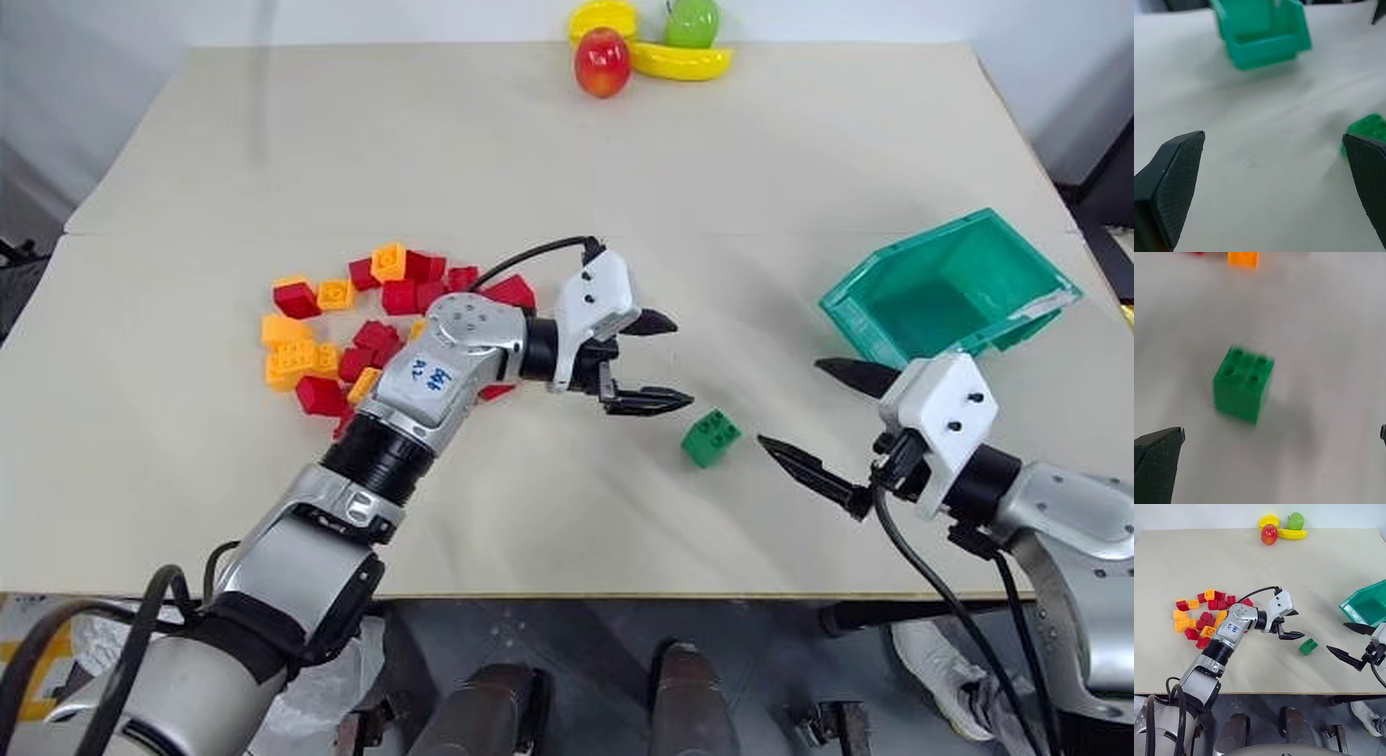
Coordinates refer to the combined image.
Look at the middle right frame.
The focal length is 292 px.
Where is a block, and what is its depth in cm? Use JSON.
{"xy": [1243, 384], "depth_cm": 17.0}
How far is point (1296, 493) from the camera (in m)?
0.17
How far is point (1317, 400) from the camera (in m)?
0.22
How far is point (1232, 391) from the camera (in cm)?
17.2
